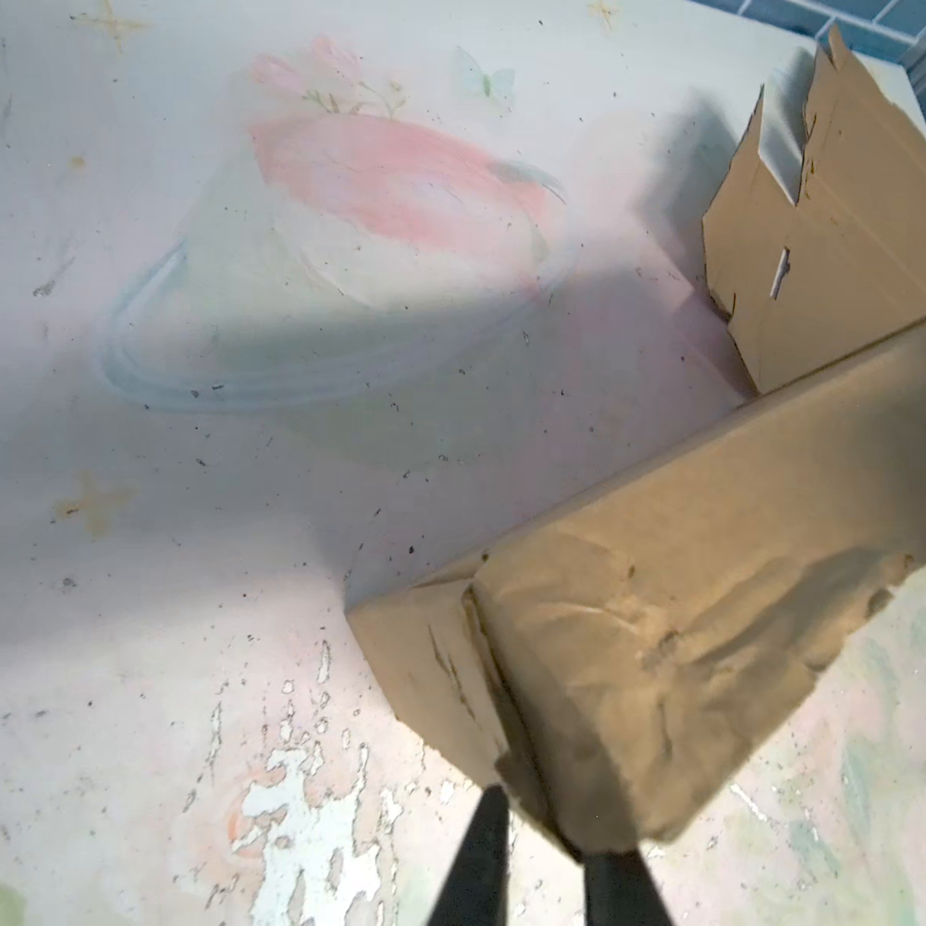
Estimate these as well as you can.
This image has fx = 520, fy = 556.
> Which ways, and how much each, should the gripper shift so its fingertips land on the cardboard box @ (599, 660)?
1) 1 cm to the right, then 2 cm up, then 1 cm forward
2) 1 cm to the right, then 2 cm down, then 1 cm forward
1)
